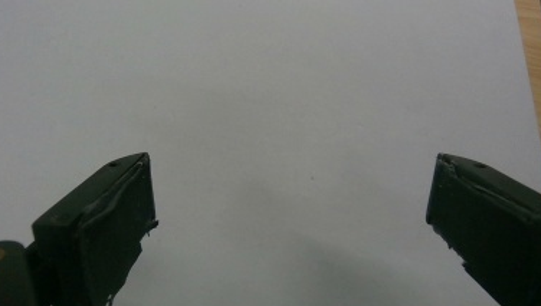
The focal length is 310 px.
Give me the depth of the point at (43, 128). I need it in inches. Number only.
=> 6.0
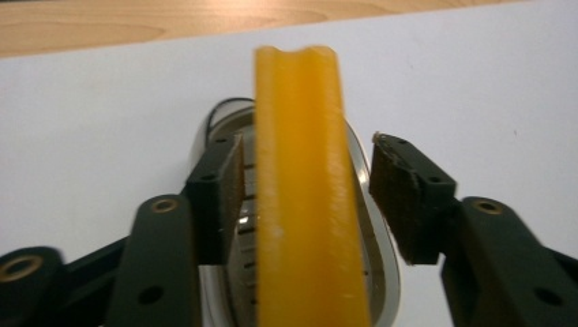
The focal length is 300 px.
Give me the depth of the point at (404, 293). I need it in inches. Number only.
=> 7.2
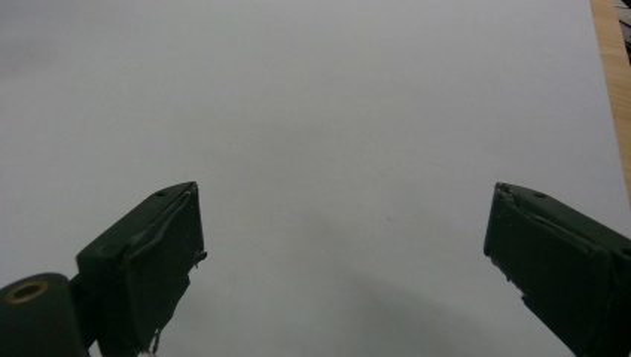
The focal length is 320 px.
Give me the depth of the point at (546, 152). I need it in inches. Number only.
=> 7.3
